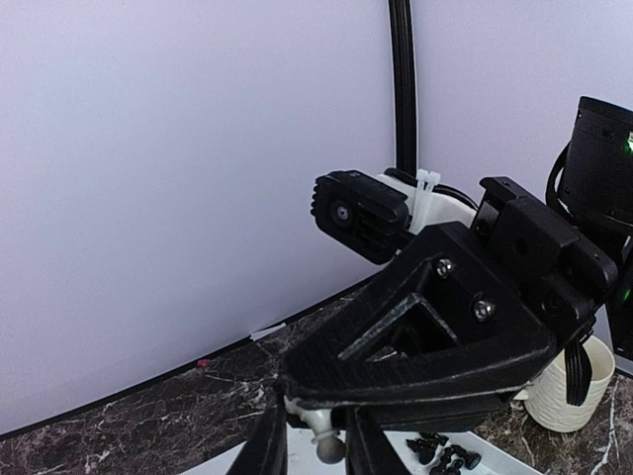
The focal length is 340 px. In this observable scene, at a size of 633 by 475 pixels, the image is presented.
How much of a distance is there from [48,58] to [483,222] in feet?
1.418

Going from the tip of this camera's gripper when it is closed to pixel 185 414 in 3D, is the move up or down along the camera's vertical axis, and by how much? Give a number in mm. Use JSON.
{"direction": "down", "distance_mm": 167}

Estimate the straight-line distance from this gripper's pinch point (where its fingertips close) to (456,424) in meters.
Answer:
0.053

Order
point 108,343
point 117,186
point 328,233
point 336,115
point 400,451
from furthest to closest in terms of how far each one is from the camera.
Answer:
point 336,115 → point 108,343 → point 117,186 → point 400,451 → point 328,233

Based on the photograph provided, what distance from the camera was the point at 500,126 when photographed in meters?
0.473

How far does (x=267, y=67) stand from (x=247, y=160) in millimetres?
137

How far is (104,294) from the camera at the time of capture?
0.383 meters

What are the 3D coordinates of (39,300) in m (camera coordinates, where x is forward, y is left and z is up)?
(0.328, 0.337, -0.077)

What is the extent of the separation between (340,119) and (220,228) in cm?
26.4

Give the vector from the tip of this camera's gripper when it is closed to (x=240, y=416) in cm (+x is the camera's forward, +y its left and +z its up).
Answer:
(27.8, 8.5, -16.2)

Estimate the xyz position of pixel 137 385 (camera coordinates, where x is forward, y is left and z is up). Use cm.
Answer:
(43.3, 25.5, -21.9)

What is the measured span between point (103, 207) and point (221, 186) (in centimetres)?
16.0

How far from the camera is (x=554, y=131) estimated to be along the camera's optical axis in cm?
39.9

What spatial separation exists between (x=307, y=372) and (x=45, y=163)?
387mm

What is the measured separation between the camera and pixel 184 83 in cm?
37.5

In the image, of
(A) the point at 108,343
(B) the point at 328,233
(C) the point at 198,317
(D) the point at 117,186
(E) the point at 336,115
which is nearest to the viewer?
(B) the point at 328,233

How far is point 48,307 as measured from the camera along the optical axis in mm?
338

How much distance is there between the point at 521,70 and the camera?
1.339ft

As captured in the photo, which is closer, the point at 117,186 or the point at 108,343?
the point at 117,186

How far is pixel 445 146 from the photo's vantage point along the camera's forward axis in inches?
22.79

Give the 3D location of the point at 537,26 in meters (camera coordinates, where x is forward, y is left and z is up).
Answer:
(0.356, -0.342, 0.317)

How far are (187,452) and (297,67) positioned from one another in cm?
53.0

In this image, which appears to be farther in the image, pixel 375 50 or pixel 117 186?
pixel 375 50

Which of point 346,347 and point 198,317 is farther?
point 198,317

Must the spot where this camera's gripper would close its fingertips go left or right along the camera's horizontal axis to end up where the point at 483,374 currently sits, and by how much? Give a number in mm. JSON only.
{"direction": "right", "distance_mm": 47}

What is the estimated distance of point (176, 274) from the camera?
44.0 cm

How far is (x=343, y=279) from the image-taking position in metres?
0.644
